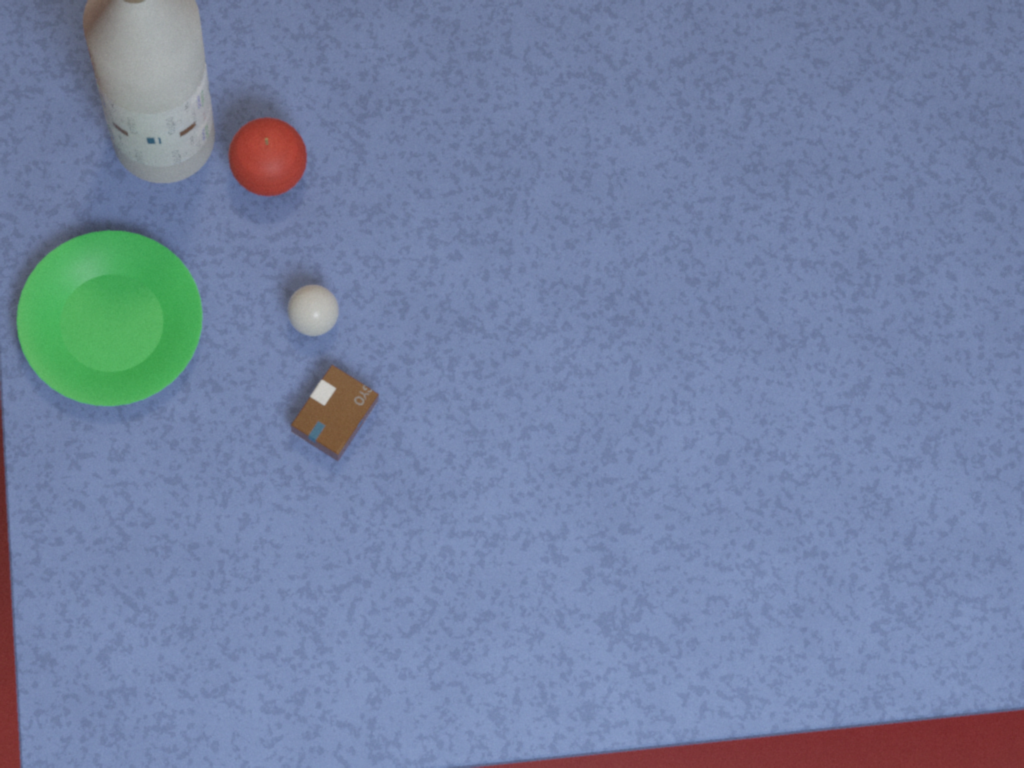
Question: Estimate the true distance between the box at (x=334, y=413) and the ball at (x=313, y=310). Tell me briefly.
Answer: Approximately 9 centimetres.

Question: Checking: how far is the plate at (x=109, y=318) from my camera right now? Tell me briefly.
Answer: It's roughly 183 centimetres from the lens.

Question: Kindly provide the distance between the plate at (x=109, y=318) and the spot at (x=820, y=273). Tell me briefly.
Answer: About 61 centimetres apart.

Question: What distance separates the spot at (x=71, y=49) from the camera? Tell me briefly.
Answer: About 189 centimetres from the camera.

